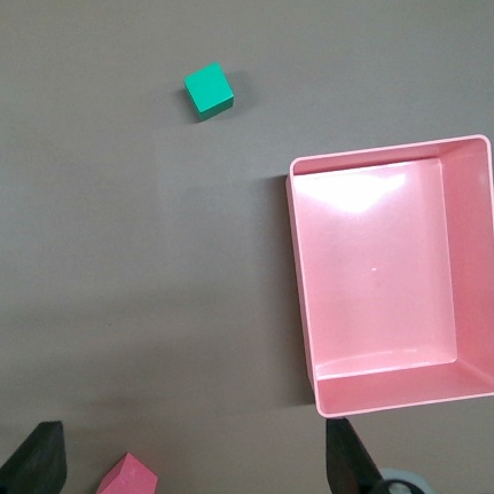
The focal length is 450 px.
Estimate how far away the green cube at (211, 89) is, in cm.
57.7
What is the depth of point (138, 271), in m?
0.64
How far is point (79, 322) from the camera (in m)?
0.64
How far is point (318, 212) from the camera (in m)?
0.63
